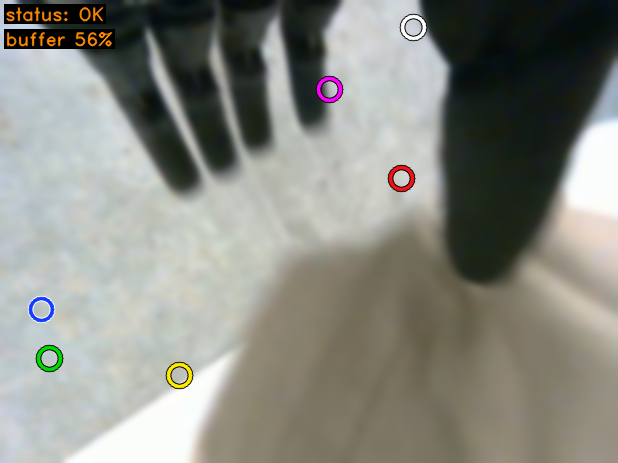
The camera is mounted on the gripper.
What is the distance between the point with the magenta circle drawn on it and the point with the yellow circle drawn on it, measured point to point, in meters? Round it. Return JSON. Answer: {"answer_m": 0.49}
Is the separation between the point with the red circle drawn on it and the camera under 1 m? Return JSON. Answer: {"answer": true}
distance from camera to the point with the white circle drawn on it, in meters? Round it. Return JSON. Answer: {"answer_m": 0.66}
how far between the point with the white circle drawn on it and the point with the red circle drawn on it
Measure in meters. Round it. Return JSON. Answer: {"answer_m": 0.27}
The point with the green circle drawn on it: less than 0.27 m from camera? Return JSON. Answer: {"answer": false}
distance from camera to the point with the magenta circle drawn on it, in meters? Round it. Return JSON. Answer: {"answer_m": 0.61}
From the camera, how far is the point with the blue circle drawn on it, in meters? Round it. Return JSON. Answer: {"answer_m": 0.48}
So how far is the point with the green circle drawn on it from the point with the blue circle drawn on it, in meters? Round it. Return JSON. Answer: {"answer_m": 0.07}
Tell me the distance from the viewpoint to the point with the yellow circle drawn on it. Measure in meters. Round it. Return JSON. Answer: {"answer_m": 0.54}
